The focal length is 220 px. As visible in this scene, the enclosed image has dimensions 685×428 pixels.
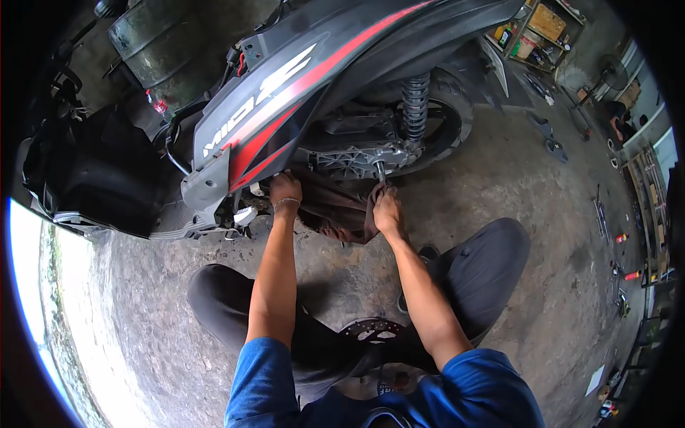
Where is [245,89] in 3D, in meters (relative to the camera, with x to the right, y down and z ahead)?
(-0.118, -0.146, 0.201)

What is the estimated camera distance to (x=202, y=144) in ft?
0.820

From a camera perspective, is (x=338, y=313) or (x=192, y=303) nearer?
(x=192, y=303)

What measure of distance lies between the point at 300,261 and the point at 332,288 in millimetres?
154

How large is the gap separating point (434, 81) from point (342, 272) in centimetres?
65.6

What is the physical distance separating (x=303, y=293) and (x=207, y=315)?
488mm

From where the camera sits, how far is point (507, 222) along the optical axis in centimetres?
34.8

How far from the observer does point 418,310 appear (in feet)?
1.220

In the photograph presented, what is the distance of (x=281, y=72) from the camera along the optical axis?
0.187 metres

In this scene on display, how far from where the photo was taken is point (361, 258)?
2.573ft

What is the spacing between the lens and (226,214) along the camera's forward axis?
1.724ft

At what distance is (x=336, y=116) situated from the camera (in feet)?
1.210

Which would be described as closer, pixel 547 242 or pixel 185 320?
pixel 185 320

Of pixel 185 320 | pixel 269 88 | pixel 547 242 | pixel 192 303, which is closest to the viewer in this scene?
pixel 269 88

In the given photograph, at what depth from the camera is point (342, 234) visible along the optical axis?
1.981 feet

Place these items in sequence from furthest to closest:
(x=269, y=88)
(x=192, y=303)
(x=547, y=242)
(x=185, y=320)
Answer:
1. (x=547, y=242)
2. (x=185, y=320)
3. (x=192, y=303)
4. (x=269, y=88)

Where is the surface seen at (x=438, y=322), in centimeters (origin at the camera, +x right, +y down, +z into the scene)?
(15.6, 18.2, 32.7)

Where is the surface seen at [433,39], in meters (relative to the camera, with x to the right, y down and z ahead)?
(0.101, -0.211, 0.182)

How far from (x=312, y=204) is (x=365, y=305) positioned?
1.359 ft

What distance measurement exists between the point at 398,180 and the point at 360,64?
0.687 meters

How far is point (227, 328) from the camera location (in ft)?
0.914

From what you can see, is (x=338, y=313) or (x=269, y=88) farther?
(x=338, y=313)

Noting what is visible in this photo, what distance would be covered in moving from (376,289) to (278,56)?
734 mm
